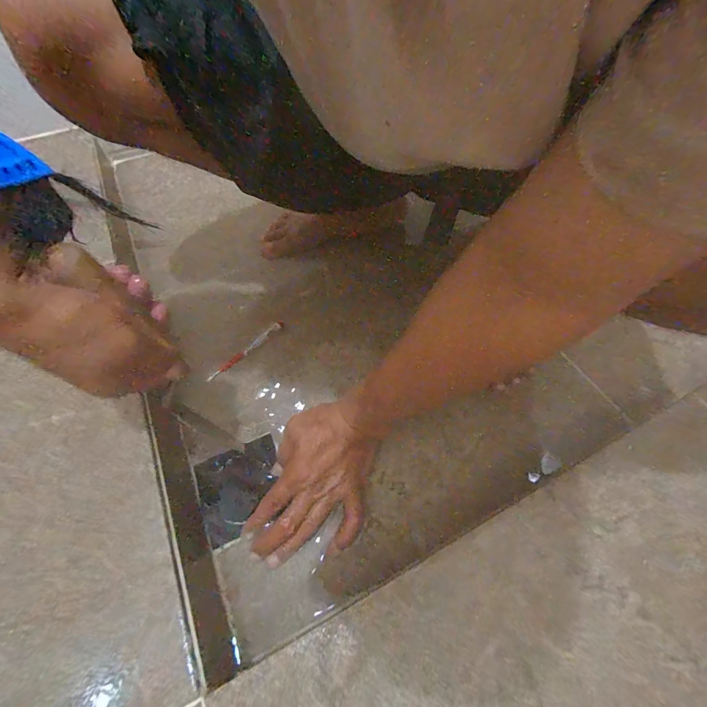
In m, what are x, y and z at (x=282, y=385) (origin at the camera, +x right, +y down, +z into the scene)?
(-0.097, 0.044, 0.481)

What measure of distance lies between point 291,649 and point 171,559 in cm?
12.2

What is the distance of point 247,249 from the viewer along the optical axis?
0.62 meters

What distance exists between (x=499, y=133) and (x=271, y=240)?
0.43 m

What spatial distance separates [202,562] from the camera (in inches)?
14.52

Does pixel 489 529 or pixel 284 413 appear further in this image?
pixel 284 413

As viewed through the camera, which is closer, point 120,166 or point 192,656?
point 192,656

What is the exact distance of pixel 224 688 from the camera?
25.3 cm

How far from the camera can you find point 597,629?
0.868 feet

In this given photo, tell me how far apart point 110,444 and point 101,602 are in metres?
0.13

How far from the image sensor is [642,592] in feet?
0.89

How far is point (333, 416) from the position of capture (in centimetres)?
39.4

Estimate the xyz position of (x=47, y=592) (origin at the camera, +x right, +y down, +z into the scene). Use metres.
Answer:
(-0.250, 0.196, 0.287)

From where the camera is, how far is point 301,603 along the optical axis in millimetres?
352

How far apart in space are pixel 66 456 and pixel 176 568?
16.3 centimetres

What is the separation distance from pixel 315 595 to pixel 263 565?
6.3 cm

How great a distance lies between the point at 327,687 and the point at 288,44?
0.49 metres

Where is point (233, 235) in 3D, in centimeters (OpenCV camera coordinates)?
(-22.0, -21.7, 64.6)

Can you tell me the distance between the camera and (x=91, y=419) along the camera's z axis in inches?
14.30

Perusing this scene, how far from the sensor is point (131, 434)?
1.151 feet

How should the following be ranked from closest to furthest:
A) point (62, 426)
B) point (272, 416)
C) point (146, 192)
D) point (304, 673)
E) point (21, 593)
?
point (304, 673) < point (21, 593) < point (62, 426) < point (272, 416) < point (146, 192)

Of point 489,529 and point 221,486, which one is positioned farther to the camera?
point 221,486

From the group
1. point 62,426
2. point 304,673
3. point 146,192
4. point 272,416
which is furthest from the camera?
point 146,192
